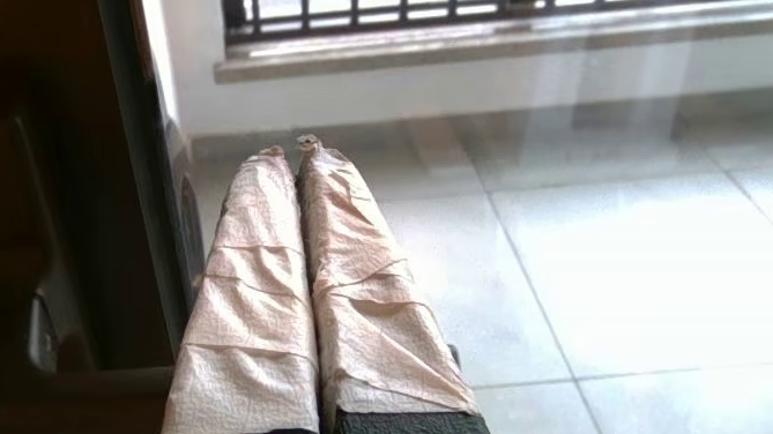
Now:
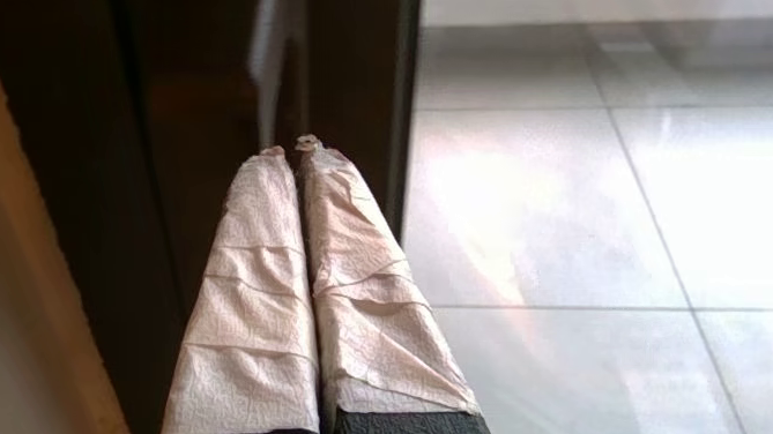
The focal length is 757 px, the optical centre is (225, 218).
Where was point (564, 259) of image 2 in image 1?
[456, 342]
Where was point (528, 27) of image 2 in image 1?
[409, 123]
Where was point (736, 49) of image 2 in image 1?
[592, 131]
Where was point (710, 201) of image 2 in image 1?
[582, 275]
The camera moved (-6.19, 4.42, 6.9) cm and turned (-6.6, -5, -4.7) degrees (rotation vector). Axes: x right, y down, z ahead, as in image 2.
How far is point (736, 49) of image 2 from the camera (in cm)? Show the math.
In image 1: (592, 131)
Lens distortion: too large to triangulate
Depth ≈ 178.0 cm
